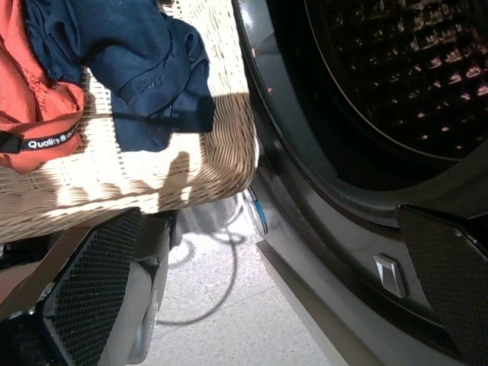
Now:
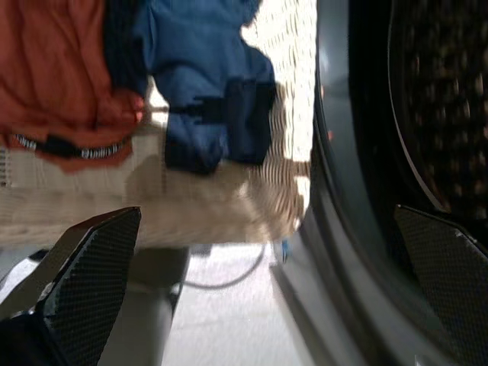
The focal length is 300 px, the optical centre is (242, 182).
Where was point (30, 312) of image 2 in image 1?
on the gripper
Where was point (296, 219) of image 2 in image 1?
[251, 169]
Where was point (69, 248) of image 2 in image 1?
on the gripper
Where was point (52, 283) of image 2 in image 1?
on the gripper
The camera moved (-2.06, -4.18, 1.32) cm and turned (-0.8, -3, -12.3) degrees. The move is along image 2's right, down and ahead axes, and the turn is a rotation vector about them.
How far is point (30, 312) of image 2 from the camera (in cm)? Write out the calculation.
Same point in image 1: it moves with the camera, so can't triangulate
Estimated depth ≈ 5.4 cm
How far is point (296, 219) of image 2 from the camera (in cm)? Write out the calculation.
Same point in image 1: (251, 169)
Lens distortion: small
With the camera's turn undone = (251, 169) rotated by (0.8, 3, 12.3) degrees = (270, 169)
Disparity in y = 169 - 219 = -50 px
Pixels from centre = 169 - 182 = -13 px
Depth = (focal length * move down - pixels from centre * move ahead) / disparity = (300 * (-4.18) - (-13) * 1.32) / (-50) = (-1254 - (-17.16)) / (-50) = -1236.84 / (-50) = 24.7 cm
